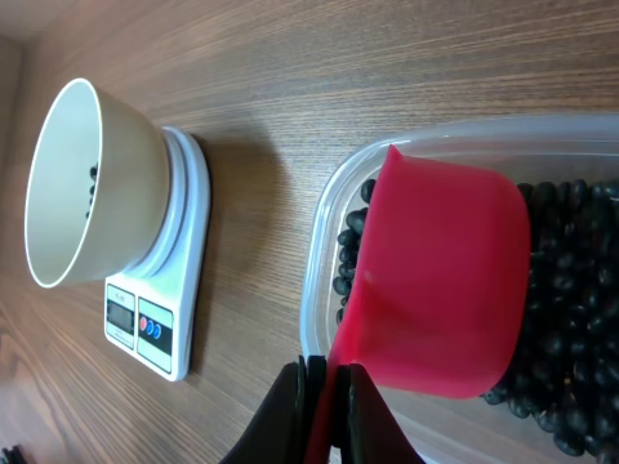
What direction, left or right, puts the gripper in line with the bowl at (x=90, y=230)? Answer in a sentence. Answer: The bowl at (x=90, y=230) is positioned to the gripper's left.
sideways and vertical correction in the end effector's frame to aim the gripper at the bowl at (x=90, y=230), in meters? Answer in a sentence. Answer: The in-plane displacement from the gripper axis to the bowl at (x=90, y=230) amounts to 0.160 m to the left and 0.045 m down.
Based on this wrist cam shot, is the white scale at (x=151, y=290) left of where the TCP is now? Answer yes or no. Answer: Yes
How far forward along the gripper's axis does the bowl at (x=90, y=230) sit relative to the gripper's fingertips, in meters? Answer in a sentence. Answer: For the fingertips to be even with the bowl at (x=90, y=230), the arm must advance 0.184 m.
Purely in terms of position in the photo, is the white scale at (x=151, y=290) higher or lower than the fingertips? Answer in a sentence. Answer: In the photo, the white scale at (x=151, y=290) appears higher than the fingertips.
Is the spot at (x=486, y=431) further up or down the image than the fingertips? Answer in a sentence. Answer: In the image, the spot at (x=486, y=431) appears further down.
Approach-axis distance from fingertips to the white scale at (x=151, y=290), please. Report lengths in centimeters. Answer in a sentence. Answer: Counting only the direction the gripper points, the white scale at (x=151, y=290) is ahead of the jaw tips by 24.5 cm.
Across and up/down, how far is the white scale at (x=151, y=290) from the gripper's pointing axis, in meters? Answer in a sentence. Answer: To center the white scale at (x=151, y=290) on the tool axis, the gripper moves 0.158 m to the left and 0.133 m down.
